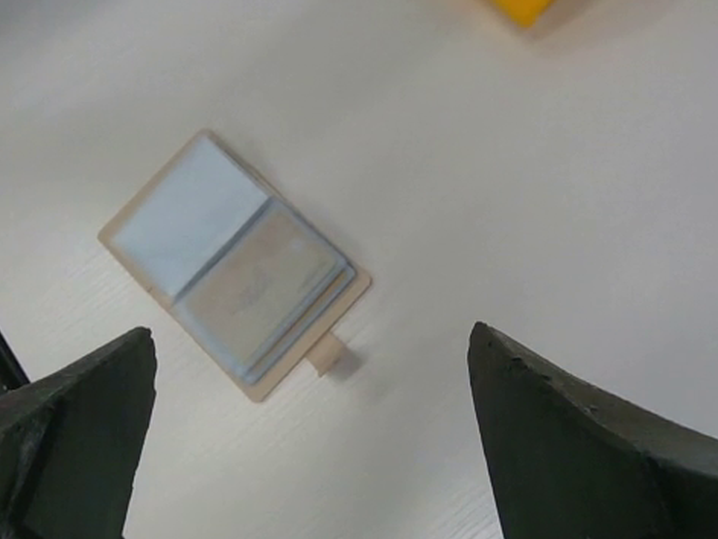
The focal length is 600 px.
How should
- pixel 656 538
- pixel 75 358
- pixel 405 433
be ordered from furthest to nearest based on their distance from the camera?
1. pixel 75 358
2. pixel 405 433
3. pixel 656 538

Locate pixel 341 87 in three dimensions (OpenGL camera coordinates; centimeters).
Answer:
(-1.2, 12.2, -39.9)

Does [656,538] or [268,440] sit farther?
[268,440]

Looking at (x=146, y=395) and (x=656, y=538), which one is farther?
(x=146, y=395)

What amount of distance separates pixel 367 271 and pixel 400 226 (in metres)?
0.036

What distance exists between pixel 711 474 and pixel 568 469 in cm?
2.9

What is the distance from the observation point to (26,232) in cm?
39.9

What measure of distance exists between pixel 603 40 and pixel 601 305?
0.569ft

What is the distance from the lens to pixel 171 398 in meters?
0.365

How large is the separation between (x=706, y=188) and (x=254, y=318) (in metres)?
0.281

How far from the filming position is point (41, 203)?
402mm

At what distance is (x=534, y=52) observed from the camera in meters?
0.391

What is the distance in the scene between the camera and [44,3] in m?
0.437

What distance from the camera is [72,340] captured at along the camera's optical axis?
379 millimetres

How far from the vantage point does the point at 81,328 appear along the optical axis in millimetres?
381

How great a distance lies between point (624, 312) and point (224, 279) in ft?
0.781

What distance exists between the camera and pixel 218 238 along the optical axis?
0.375m

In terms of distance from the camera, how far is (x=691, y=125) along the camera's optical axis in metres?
0.371

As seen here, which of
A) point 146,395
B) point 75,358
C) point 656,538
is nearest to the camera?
point 656,538

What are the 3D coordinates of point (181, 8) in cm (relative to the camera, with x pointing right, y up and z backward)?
(-12.9, 19.1, -42.4)

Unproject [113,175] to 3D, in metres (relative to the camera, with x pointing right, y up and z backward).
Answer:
(-0.170, 0.065, -0.401)

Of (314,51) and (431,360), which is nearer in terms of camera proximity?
(431,360)

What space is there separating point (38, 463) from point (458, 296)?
298 millimetres
